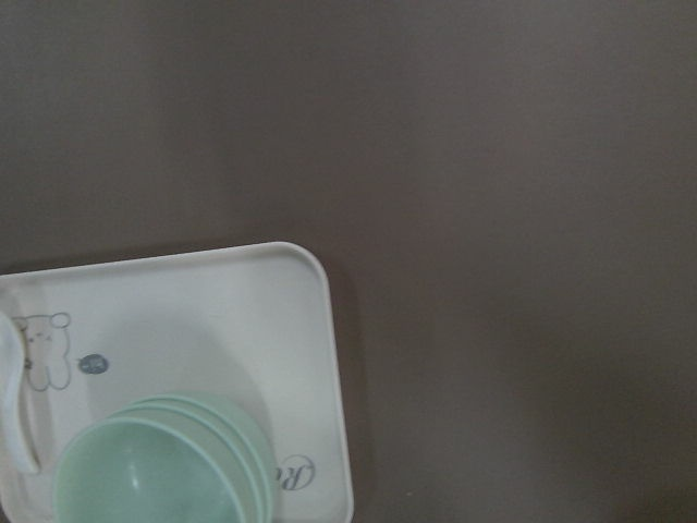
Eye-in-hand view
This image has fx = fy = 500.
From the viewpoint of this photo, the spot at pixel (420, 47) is 32.0 centimeters away.
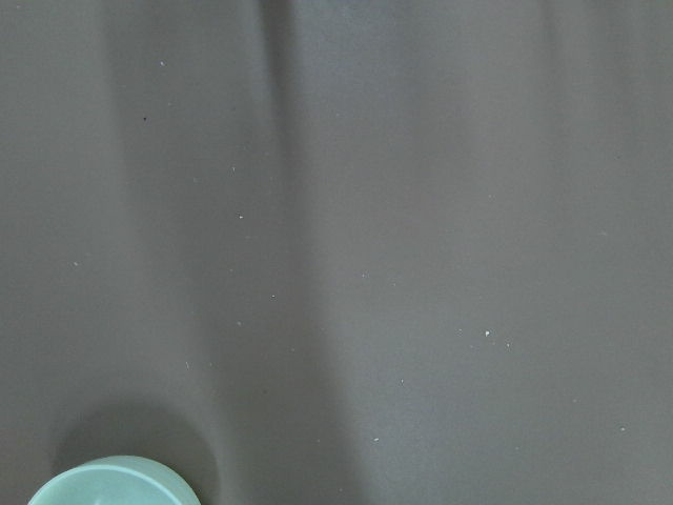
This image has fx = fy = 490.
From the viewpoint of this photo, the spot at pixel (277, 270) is 36.9 centimeters away.
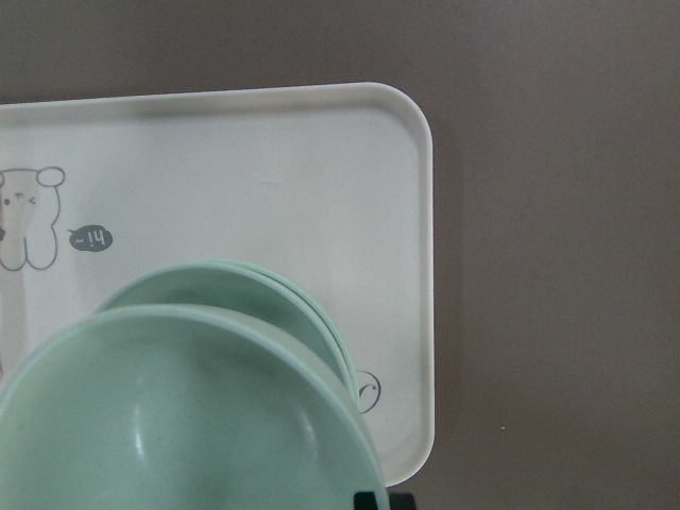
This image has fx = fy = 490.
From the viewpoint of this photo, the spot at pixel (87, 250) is 29.7 centimeters away.
